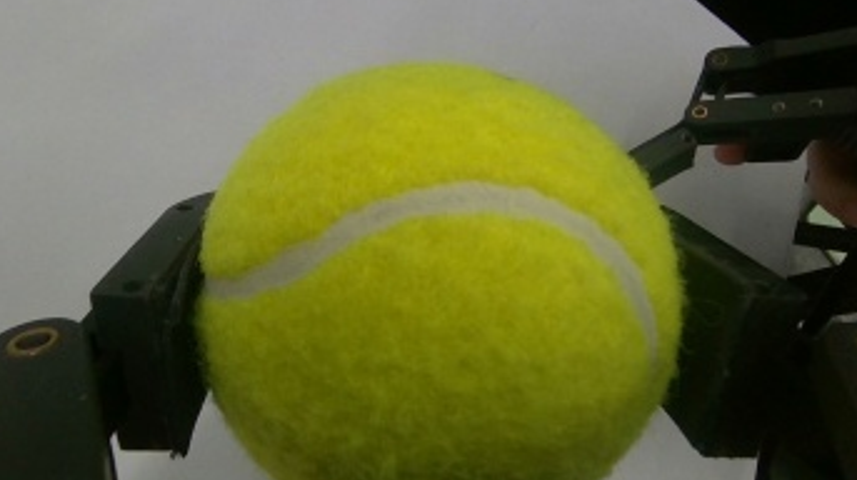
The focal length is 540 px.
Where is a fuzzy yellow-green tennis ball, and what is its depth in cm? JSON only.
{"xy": [440, 306], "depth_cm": 5.8}
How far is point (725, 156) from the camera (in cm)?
20.7
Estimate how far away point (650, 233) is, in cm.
6.7
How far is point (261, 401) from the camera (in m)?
0.066
